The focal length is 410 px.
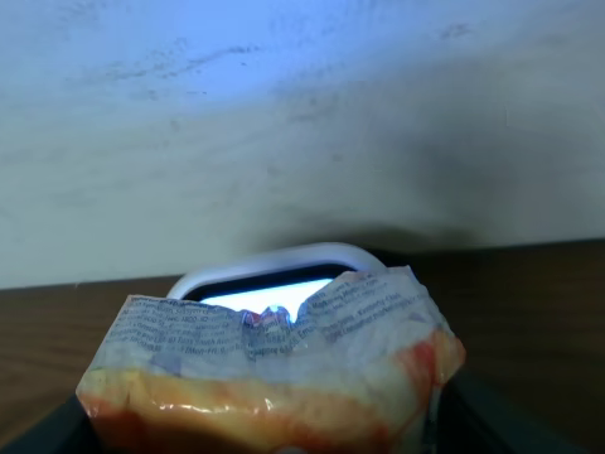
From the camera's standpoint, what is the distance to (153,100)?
161mm

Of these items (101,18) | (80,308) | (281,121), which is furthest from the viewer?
(80,308)

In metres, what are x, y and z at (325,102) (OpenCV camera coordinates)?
(0.009, -0.048, 0.160)

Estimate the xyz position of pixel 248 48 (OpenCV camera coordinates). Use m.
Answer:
(-0.019, -0.063, 0.143)

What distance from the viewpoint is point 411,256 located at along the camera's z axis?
23.8 centimetres

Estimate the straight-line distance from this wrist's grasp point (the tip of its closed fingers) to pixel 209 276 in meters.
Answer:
0.068

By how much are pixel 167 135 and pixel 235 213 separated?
5.7cm

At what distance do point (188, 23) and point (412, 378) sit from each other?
0.130 metres

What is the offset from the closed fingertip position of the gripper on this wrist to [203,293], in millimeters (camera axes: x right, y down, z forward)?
(-28, -9, 57)

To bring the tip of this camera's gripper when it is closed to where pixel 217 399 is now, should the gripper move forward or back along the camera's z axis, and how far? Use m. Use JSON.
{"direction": "back", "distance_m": 0.031}

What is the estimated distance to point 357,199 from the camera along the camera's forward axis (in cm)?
20.2

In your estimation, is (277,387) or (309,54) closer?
(277,387)

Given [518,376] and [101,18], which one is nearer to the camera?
[101,18]

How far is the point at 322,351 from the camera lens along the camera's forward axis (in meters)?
0.071

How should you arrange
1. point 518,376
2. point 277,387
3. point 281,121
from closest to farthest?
point 277,387 < point 281,121 < point 518,376

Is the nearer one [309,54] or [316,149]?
[309,54]

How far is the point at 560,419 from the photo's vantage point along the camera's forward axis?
18.0cm

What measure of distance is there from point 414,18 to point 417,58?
0.047 ft

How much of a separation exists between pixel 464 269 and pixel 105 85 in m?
0.196

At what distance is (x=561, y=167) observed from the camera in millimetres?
180

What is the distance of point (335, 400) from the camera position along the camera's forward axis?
64 mm

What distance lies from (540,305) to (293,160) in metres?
0.139

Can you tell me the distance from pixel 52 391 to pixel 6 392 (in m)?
0.037

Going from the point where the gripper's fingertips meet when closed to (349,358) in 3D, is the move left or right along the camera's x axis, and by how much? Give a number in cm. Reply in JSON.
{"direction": "right", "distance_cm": 1.7}

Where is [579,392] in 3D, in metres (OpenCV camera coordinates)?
(0.117, 0.070, 0.184)

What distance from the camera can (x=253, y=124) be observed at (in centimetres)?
16.9

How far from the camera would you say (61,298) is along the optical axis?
0.925 ft
